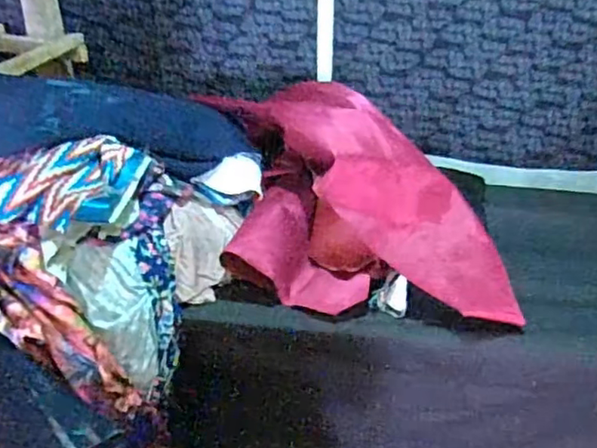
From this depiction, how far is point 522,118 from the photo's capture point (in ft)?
4.004

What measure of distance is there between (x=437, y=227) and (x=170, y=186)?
1.199ft

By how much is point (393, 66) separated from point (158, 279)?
703 millimetres

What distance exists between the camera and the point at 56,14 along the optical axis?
1.221 meters

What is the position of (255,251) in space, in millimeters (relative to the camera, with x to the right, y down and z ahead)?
(-55, 39, 788)

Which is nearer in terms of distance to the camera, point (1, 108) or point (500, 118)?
point (1, 108)

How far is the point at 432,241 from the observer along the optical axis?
807 millimetres

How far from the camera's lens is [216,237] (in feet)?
2.746

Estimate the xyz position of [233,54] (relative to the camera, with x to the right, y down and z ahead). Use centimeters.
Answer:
(-12.2, -32.1, 120.8)

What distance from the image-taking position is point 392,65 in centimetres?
122.0

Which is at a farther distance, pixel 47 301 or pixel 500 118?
pixel 500 118

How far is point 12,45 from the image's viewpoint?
1223 mm

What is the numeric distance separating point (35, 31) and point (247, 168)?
613 millimetres

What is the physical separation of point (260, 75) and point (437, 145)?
395 millimetres

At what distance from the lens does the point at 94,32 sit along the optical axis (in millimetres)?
1264

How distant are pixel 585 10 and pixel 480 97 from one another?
232 millimetres

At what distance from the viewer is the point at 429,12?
3.838 ft

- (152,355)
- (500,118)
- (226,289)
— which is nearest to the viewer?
(152,355)

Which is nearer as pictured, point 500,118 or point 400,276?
point 400,276

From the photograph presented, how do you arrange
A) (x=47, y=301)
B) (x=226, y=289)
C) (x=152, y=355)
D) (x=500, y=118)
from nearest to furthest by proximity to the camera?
(x=47, y=301)
(x=152, y=355)
(x=226, y=289)
(x=500, y=118)

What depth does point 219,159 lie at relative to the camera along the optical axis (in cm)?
87.2

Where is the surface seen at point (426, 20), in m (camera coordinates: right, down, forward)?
(0.246, -0.378, 1.177)

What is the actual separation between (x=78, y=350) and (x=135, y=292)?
0.091 metres
